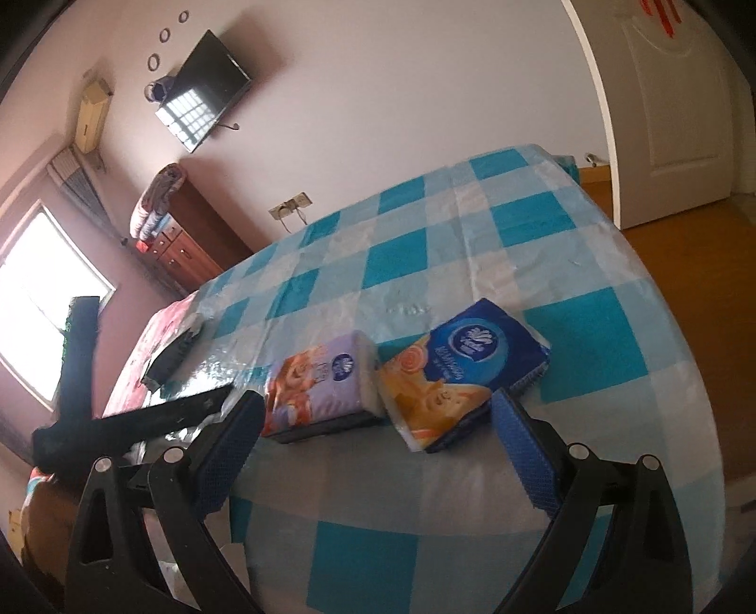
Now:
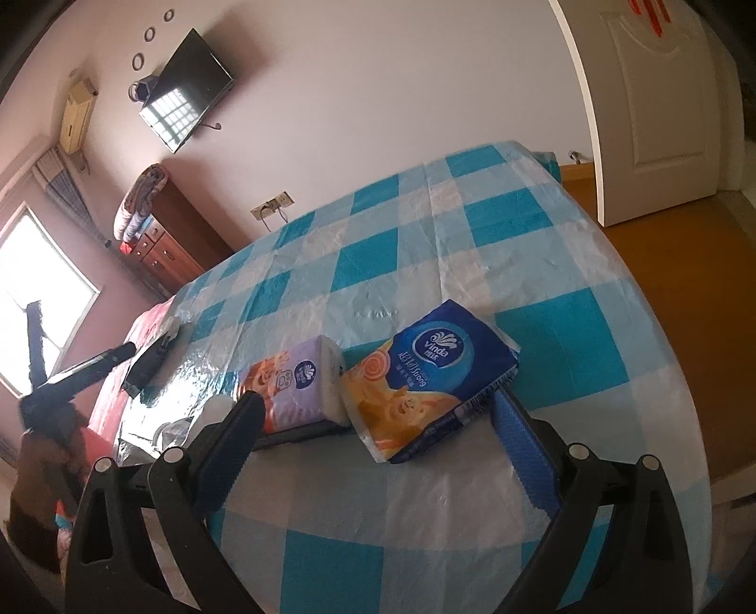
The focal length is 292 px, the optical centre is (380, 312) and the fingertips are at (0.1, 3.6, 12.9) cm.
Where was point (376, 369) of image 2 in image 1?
[413, 362]
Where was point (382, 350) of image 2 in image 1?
[418, 345]
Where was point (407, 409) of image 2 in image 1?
[443, 401]
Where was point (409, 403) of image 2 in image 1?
[446, 395]
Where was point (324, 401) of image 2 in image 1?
[362, 393]
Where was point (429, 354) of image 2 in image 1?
[465, 349]
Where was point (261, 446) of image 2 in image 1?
[294, 437]
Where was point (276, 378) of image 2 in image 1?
[312, 371]
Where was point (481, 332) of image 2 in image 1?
[513, 328]
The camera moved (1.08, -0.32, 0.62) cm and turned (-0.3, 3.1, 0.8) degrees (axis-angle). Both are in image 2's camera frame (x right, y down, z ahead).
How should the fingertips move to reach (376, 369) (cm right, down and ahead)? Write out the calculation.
In image 1: (413, 362)
Lens distortion: small
Corrected for the turn = (413, 362) rotated by (0.3, -3.1, -0.8) degrees = (398, 360)
Shift in x = 398 − 376 = 22 px
Pixels from centre = 398 − 380 = 18 px
Depth = (focal length × move right − pixels from centre × move ahead) / shift = (292 × 1.08 − 18 × 0.62) / 22 = (315.36 − 11.16) / 22 = 304.2 / 22 = 13.8 cm
Right of the camera = (x − centre x) × depth / focal length = (376 − 380) × 13.8 / 292 = -0.2 cm
Down from the camera = (y − centre y) × depth / focal length = (369 − 312) × 13.8 / 292 = 2.7 cm
Offset = (right, down, depth) − fingertips = (-0.2, 2.7, 13.8) − (0.1, 3.6, 12.9) = (-0.3, -0.9, 0.9) cm
Would closing now pinch that exact spot? maybe
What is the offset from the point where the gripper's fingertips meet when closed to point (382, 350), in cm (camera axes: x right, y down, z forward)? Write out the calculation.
In image 1: (418, 345)
Lens distortion: too large to triangulate
Estimated depth ≈ 13.8 cm
Right of the camera = (x − centre x) × depth / focal length = (382 − 380) × 13.8 / 292 = 0.1 cm
Down from the camera = (y − centre y) × depth / focal length = (350 − 312) × 13.8 / 292 = 1.8 cm
Offset = (right, down, depth) − fingertips = (0.1, 1.8, 13.8) − (0.1, 3.6, 12.9) = (0.0, -1.8, 0.9) cm
Would closing now pinch that exact spot? maybe
